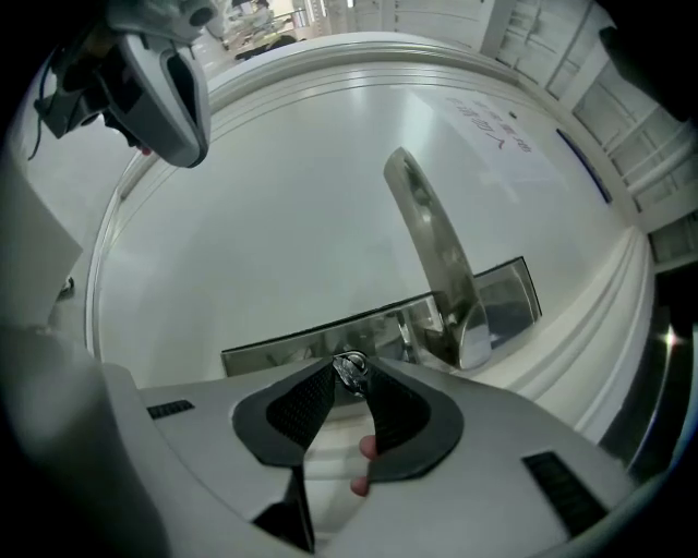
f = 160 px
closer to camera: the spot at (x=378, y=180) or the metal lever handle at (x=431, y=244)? That would be the metal lever handle at (x=431, y=244).
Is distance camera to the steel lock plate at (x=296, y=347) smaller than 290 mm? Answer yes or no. yes
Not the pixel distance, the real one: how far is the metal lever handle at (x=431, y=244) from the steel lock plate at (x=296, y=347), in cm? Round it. They're about 12 cm apart.
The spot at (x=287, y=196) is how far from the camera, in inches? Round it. Close to 7 in.
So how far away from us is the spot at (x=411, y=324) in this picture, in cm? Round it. It's about 12 cm away.
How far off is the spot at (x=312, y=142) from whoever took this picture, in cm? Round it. 19 cm, roughly.
